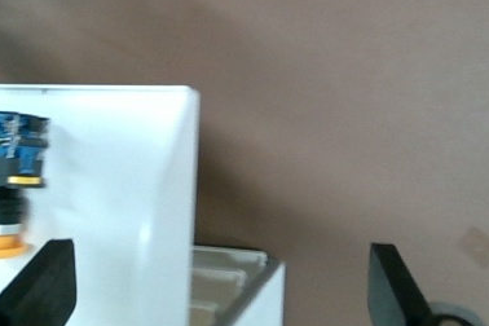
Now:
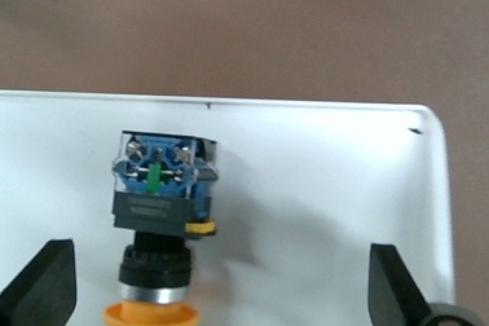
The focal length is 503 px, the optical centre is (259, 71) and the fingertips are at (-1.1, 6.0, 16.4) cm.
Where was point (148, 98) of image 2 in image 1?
[0, 87]
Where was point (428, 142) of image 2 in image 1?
[190, 114]
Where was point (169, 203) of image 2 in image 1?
out of view
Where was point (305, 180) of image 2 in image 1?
[112, 145]
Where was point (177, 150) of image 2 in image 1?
[6, 123]
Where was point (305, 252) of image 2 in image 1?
[111, 200]
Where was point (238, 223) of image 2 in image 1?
[63, 179]
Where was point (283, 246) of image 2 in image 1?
[94, 195]
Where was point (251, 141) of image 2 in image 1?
[76, 118]
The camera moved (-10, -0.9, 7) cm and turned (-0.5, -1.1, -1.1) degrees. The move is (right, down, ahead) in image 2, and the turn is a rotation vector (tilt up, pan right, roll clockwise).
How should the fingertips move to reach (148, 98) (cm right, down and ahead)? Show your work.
Match in image 1: (0, 87)
Lens distortion: small
Corrected for the turn = (0, 87) rotated by (0.5, 1.1, 1.1) degrees = (12, 78)
Shift in x = 12 − 148 = -136 px
Pixels from centre = 12 − 259 = -247 px
Depth = (focal length × move right − pixels from centre × move ahead) / shift = (503 × (-10) − (-247) × 7) / (-136) = (-5030 − (-1729)) / (-136) = -3301 / (-136) = 24.3 cm
Right of the camera = (x − centre x) × depth / focal length = (148 − 259) × 24.3 / 503 = -5.4 cm
Down from the camera = (y − centre y) × depth / focal length = (98 − 71) × 24.3 / 503 = 1.3 cm
Offset = (right, down, depth) − fingertips = (-5.4, 1.3, 24.3) − (-1.1, 6.0, 16.4) = (-4.3, -4.7, 7.9) cm
Is that point where the fingertips would close? no
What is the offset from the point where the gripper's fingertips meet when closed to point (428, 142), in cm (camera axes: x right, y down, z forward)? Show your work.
Match in image 1: (190, 114)
Lens distortion: small
Corrected for the turn = (190, 114) rotated by (0.5, 1.1, 1.1) degrees = (199, 108)
Shift in x = 199 − 428 = -229 px
Pixels from centre = 199 − 259 = -60 px
Depth = (focal length × move right − pixels from centre × move ahead) / shift = (503 × (-10) − (-60) × 7) / (-229) = (-5030 − (-420)) / (-229) = -4610 / (-229) = 20.1 cm
Right of the camera = (x − centre x) × depth / focal length = (428 − 259) × 20.1 / 503 = 6.8 cm
Down from the camera = (y − centre y) × depth / focal length = (142 − 71) × 20.1 / 503 = 2.8 cm
Offset = (right, down, depth) − fingertips = (6.8, 2.8, 20.1) − (-1.1, 6.0, 16.4) = (7.9, -3.2, 3.7) cm
Is that point where the fingertips would close? no
